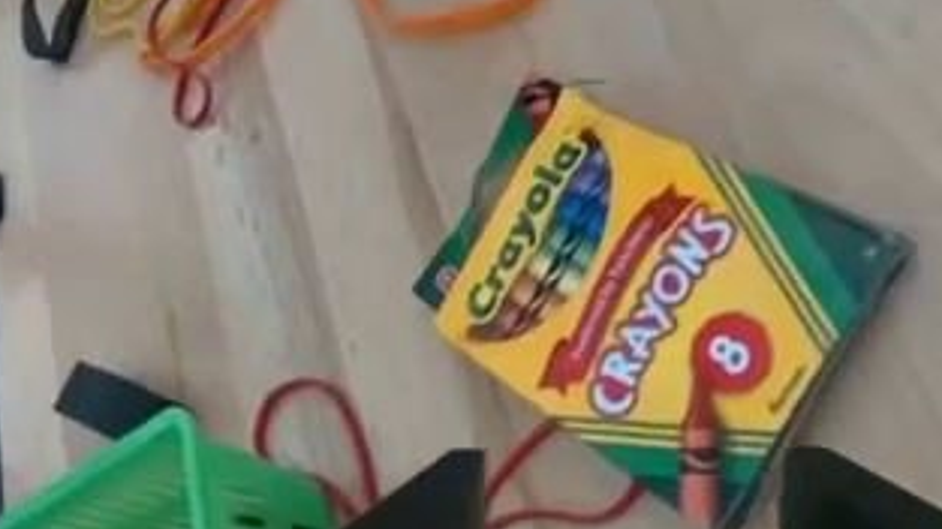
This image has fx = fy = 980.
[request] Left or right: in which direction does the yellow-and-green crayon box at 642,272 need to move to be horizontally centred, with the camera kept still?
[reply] Left.
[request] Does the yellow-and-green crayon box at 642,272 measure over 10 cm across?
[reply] No.
